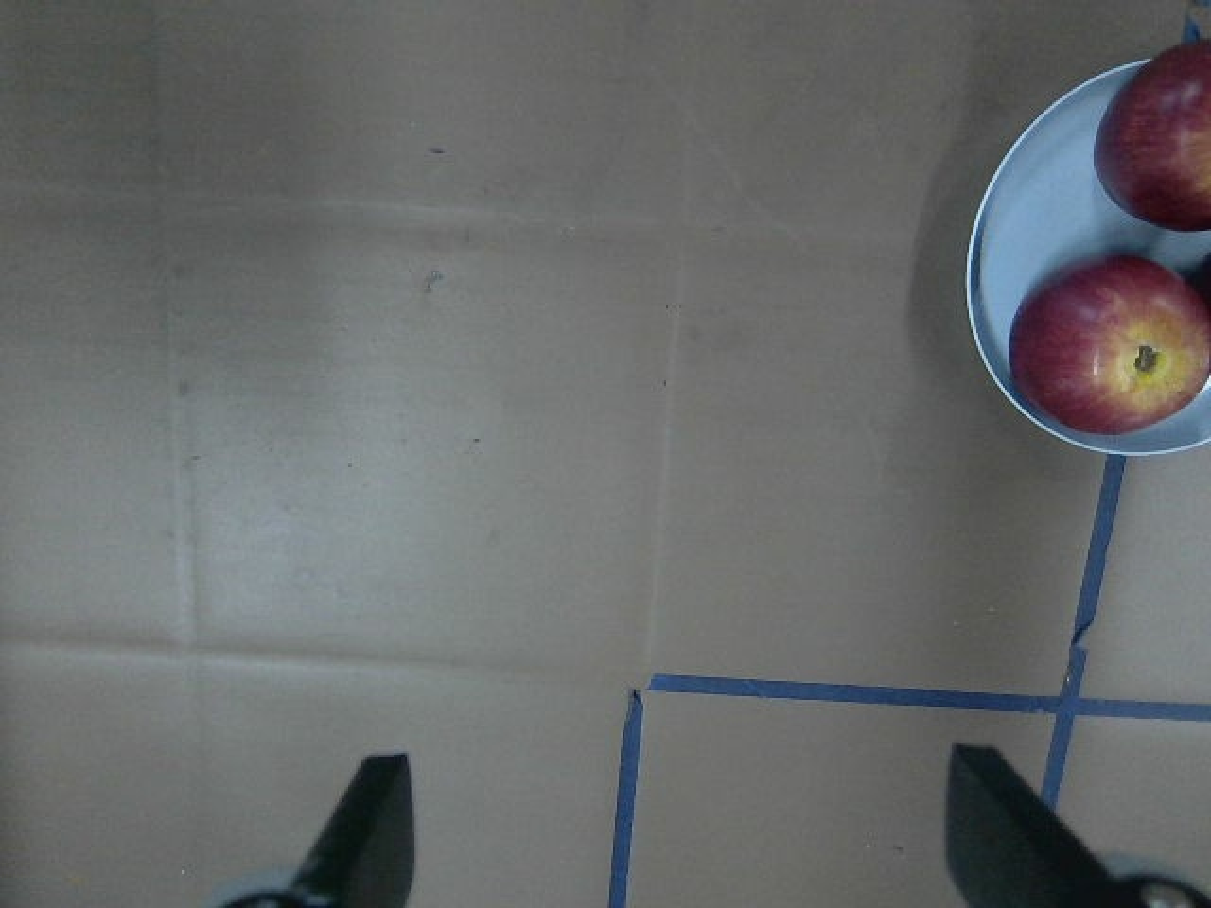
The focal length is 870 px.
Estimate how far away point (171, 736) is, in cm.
48.4
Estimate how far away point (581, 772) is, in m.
0.489
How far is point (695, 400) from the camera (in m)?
0.443
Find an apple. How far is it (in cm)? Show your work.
Pixel: (1111, 335)
Opposite edges: (1109, 256), (1109, 434)
Size in the image = 434 − 256 = 178 px
Physical size ≈ 7.8 cm
Distance from the camera = focal length × physical size / size in the image = 870 × 7.8 / 178 = 38.1 cm
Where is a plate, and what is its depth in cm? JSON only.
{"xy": [1049, 216], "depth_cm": 41.8}
